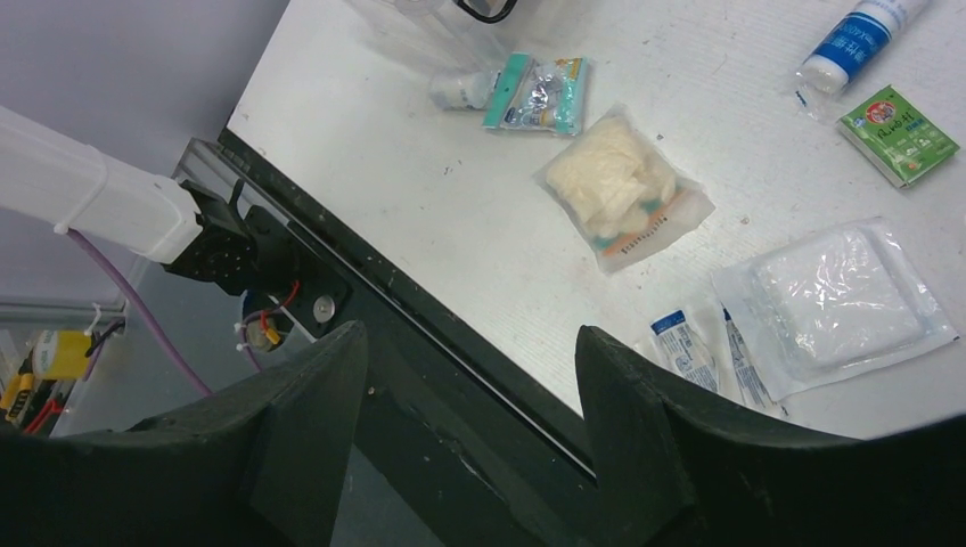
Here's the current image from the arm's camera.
- the small green box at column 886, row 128 from gripper fingertips: 32.7 cm.
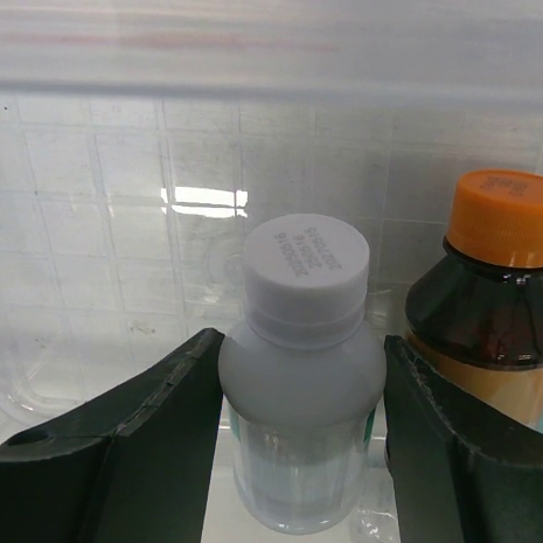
- the orange cap from gripper fingertips: 7.0 cm.
